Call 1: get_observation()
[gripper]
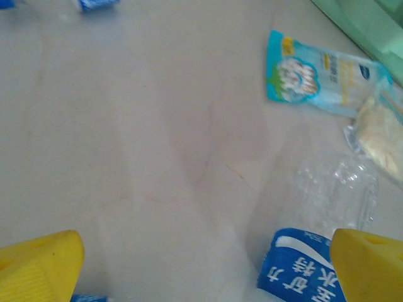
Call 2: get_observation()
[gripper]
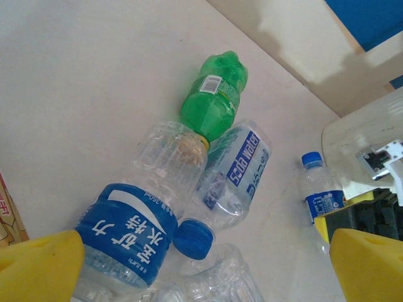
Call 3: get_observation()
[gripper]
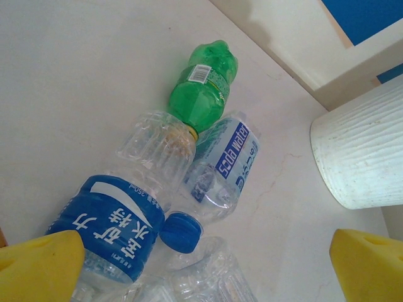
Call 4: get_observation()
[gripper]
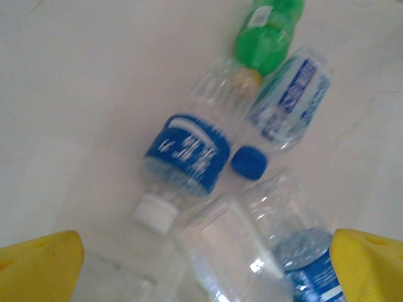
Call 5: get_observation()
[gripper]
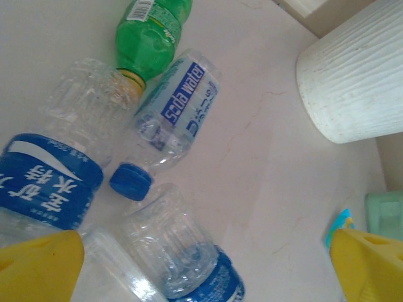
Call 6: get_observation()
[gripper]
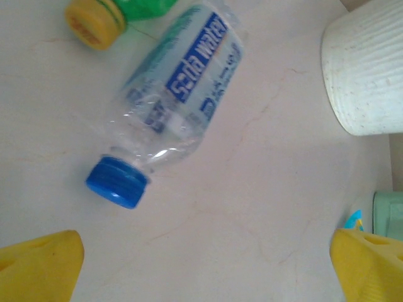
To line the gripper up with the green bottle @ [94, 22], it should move 6.2 cm left and 7.7 cm up.
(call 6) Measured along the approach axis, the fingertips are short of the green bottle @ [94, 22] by 8.5 cm.
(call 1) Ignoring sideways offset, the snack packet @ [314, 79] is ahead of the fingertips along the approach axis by 22.1 cm.
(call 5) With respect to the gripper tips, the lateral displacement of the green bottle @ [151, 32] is 4.8 cm left.
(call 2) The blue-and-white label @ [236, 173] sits 14.3 cm from the gripper's fingertips.
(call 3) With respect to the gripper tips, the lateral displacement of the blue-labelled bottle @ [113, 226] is 5.1 cm left.
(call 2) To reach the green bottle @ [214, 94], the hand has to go right.
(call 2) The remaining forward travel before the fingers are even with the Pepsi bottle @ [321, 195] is 23.5 cm.
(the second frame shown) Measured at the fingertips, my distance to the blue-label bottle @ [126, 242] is 6.8 cm.
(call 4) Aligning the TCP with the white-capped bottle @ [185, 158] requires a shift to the left.
